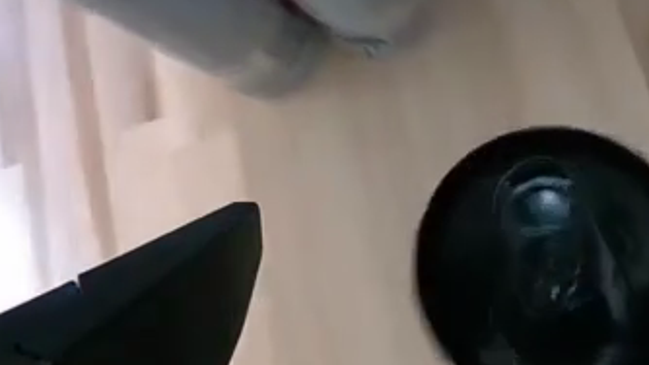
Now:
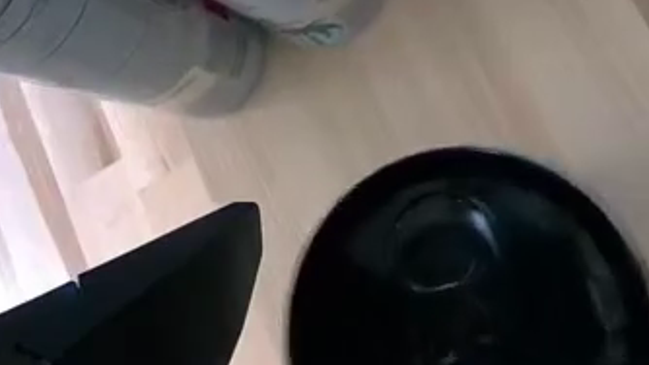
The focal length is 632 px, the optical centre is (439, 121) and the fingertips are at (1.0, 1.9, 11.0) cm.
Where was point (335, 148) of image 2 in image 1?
[358, 153]
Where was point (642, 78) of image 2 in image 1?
[638, 145]
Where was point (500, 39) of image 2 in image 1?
[522, 85]
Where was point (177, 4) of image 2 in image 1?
out of view
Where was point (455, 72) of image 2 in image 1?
[477, 106]
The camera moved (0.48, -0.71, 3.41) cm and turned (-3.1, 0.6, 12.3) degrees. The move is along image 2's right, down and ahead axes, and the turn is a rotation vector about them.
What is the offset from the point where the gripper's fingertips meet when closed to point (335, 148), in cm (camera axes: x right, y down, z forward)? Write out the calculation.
Same point in image 1: (358, 153)
Lens distortion: small
Corrected for the turn = (358, 153) rotated by (3.1, -0.6, -12.3) degrees = (357, 136)
Shift in x = 357 - 335 = 22 px
Pixels from centre = 357 - 439 = -82 px
Depth = (focal length * move right - pixels from centre * move ahead) / shift = (632 * 0.48 - (-82) * 3.41) / 22 = (303.36 - (-279.62)) / 22 = 582.98 / 22 = 26.5 cm
Right of the camera = (x - centre x) * depth / focal length = (335 - 439) * 26.5 / 632 = -4.4 cm
Down from the camera = (y - centre y) * depth / focal length = (148 - 121) * 26.5 / 632 = 1.1 cm
From the fingertips = (right, down, depth) - fingertips = (-4.4, 1.1, 26.5) - (1.0, 1.9, 11.0) = (-5.4, -0.8, 15.5) cm
If I closed now, would that point be between the fingertips? no
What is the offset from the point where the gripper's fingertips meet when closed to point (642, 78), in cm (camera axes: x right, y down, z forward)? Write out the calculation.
Same point in image 1: (638, 145)
Lens distortion: small
Corrected for the turn = (638, 145) rotated by (3.1, -0.6, -12.3) degrees = (628, 69)
Shift in x = 628 - 642 = -14 px
Pixels from centre = 628 - 439 = 189 px
Depth = (focal length * move right - pixels from centre * move ahead) / shift = (632 * 0.48 - 189 * 3.41) / (-14) = (303.36 - 644.49) / (-14) = -341.13 / (-14) = 24.4 cm
Right of the camera = (x - centre x) * depth / focal length = (642 - 439) * 24.4 / 632 = 7.8 cm
Down from the camera = (y - centre y) * depth / focal length = (78 - 121) * 24.4 / 632 = -1.7 cm
From the fingertips = (right, down, depth) - fingertips = (7.8, -1.7, 24.4) - (1.0, 1.9, 11.0) = (6.8, -3.6, 13.4) cm
If I closed now, would that point be between the fingertips? no
